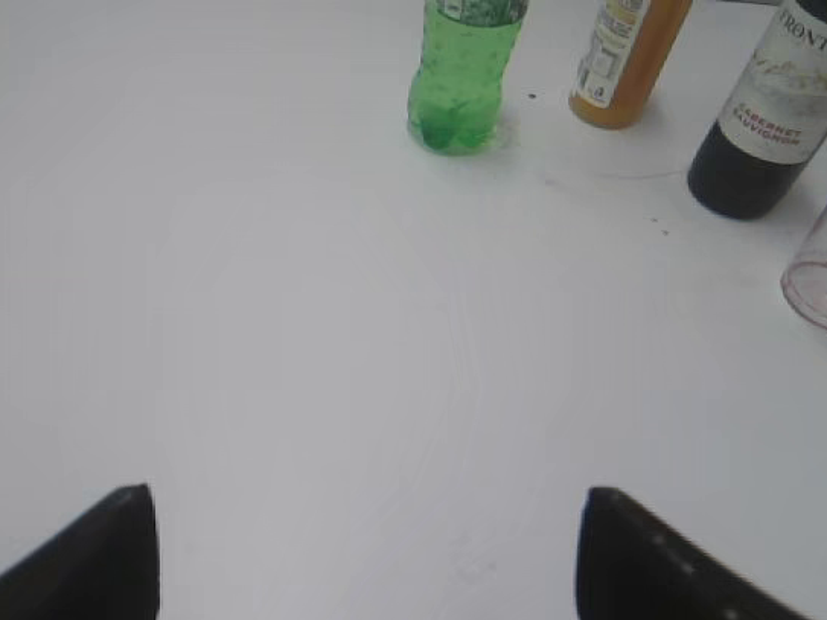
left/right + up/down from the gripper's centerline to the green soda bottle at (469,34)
58 millimeters right, 88 millimeters up.
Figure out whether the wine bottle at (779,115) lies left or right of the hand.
Right.
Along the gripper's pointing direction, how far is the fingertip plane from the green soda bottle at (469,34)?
341 millimeters.
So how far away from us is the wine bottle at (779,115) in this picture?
388 millimeters.
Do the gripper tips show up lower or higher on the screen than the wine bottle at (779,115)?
Lower.
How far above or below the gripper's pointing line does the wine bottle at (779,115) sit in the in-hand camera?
47 millimeters up.
